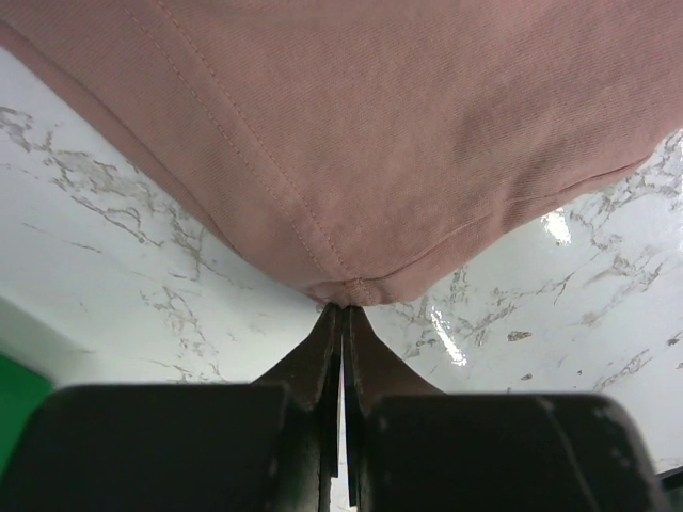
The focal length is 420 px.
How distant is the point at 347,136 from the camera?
0.379 feet

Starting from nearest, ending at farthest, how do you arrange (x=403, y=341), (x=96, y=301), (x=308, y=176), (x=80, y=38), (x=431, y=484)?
1. (x=431, y=484)
2. (x=80, y=38)
3. (x=308, y=176)
4. (x=96, y=301)
5. (x=403, y=341)

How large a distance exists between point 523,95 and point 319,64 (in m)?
0.055

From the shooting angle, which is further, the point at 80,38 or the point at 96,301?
the point at 96,301

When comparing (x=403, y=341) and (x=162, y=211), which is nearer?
(x=162, y=211)

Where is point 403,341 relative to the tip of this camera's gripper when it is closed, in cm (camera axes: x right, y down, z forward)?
(2.5, 1.6, 2.4)

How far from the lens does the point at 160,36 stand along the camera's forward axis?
0.316 feet

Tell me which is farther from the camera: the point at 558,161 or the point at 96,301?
the point at 96,301

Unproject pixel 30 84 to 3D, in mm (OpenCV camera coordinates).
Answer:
(-77, -42, 100)

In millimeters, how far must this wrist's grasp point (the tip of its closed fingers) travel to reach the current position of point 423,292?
32

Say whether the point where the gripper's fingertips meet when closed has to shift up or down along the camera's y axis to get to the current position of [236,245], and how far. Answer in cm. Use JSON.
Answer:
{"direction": "up", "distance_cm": 2.2}

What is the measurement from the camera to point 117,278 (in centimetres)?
13.7

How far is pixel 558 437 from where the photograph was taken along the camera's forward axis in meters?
0.031

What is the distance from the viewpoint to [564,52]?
4.17 inches

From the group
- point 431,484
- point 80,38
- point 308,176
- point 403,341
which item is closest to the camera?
point 431,484

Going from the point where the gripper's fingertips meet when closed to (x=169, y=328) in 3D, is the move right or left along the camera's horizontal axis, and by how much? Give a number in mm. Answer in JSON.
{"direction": "left", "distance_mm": 64}

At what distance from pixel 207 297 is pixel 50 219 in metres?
0.052

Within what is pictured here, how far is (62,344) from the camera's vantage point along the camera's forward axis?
0.497 ft

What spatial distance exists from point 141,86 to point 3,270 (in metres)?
0.079

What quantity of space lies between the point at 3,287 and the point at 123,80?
85 millimetres

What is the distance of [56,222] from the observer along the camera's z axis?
12.2cm

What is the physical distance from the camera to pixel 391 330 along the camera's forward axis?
0.551 ft

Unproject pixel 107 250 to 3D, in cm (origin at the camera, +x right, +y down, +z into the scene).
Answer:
(-7.5, -0.2, 13.0)

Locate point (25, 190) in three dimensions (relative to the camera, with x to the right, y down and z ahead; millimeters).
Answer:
(-90, -19, 115)

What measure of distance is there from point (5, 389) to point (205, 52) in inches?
5.30

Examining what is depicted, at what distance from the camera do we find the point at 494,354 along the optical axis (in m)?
0.186

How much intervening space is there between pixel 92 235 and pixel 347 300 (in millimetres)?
83
